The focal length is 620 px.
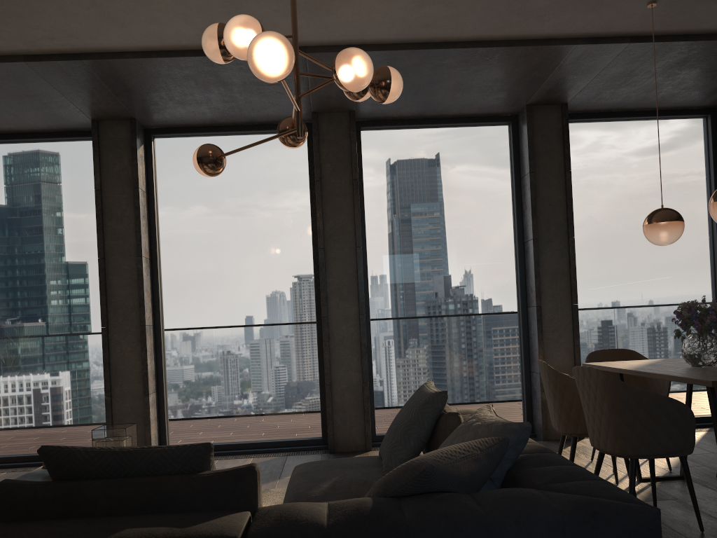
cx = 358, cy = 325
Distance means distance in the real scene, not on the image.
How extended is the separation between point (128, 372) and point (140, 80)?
7.87ft

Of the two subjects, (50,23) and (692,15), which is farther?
(692,15)

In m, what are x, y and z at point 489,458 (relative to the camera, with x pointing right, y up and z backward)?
(0.43, -0.44, -2.03)

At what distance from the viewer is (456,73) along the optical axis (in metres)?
4.75

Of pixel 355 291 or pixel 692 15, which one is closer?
pixel 692 15

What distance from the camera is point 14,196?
221 inches

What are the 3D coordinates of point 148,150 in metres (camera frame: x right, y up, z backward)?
(-1.91, 1.60, -5.64)

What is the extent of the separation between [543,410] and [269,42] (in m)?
4.15

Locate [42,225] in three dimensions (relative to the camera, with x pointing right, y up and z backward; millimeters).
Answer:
(-2879, 915, -5632)

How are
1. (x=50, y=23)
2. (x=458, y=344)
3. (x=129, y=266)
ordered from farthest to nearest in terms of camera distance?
(x=458, y=344) > (x=129, y=266) > (x=50, y=23)

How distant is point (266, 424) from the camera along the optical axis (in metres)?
5.71

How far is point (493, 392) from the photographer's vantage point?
580 centimetres

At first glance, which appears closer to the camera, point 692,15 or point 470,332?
point 692,15

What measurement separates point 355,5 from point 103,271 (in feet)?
10.1

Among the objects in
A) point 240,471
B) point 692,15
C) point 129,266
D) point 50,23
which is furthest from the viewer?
point 129,266

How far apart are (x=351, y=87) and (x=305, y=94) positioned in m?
0.36

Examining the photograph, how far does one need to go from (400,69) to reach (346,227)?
1.41 metres

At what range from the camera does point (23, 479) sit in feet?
11.6

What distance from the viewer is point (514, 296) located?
581cm

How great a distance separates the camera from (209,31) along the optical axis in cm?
306

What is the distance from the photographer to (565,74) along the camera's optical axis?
4.89 metres

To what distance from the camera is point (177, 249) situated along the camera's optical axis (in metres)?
5.68

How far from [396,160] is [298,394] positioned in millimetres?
2355
